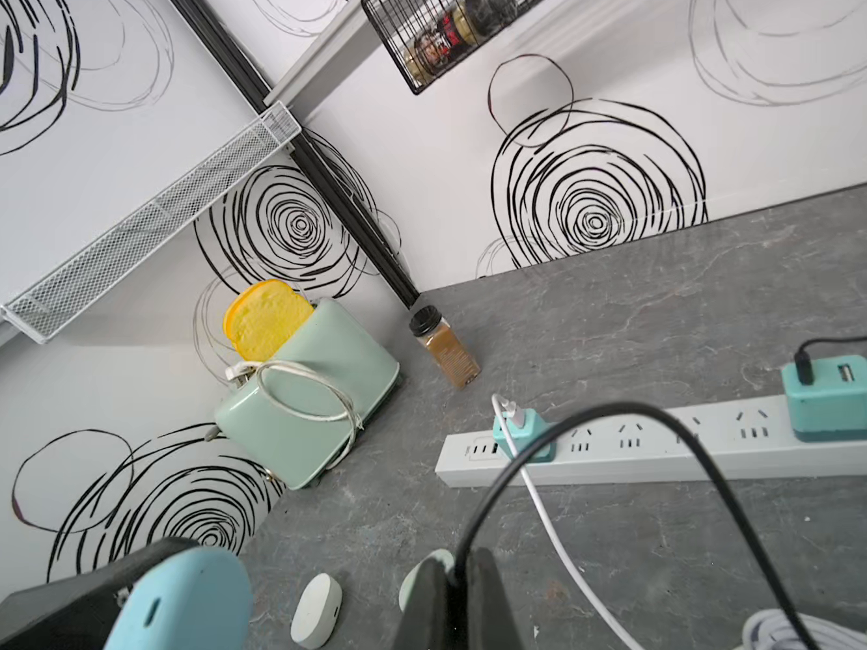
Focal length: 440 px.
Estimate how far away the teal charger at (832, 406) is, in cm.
26.8
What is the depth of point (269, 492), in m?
0.725
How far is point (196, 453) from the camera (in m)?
0.660
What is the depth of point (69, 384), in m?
0.565
